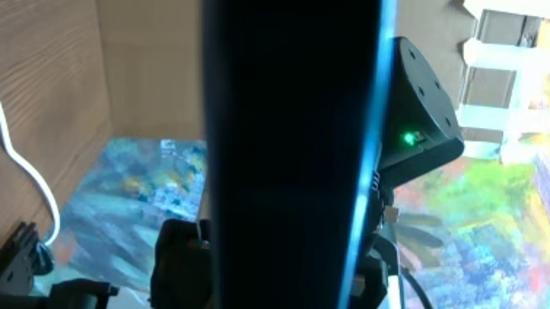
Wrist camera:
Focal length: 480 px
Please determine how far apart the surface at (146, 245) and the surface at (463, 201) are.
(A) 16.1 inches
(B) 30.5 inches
(B)
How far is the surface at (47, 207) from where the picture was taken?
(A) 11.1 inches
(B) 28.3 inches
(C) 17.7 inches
(B)
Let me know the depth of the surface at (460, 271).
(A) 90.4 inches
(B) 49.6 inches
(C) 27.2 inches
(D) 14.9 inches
(B)
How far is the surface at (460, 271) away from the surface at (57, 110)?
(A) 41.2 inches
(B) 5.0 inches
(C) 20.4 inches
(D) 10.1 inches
(A)
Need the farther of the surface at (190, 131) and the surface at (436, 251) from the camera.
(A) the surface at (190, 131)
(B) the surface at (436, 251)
(B)
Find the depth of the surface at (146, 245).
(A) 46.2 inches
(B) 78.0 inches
(A)
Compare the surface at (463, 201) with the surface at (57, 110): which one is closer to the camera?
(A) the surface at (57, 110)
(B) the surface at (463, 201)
(A)
